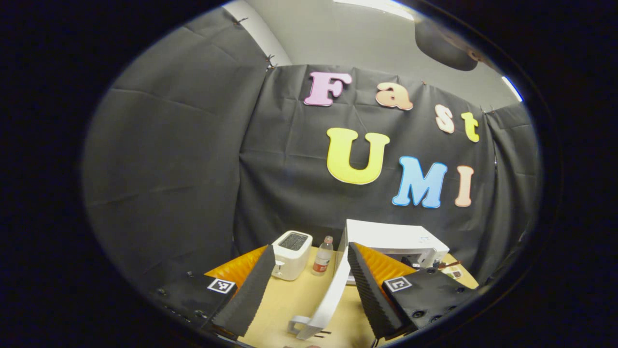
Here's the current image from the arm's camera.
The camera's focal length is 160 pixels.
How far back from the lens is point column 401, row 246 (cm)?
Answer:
The depth is 42 centimetres.
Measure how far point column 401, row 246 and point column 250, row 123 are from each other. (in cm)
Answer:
Close to 103 centimetres.
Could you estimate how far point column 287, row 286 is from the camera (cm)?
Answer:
Approximately 47 centimetres.
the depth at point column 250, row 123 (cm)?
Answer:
Roughly 84 centimetres from the viewpoint.
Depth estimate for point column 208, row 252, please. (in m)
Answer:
0.63 metres.
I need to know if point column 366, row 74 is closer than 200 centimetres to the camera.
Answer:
yes
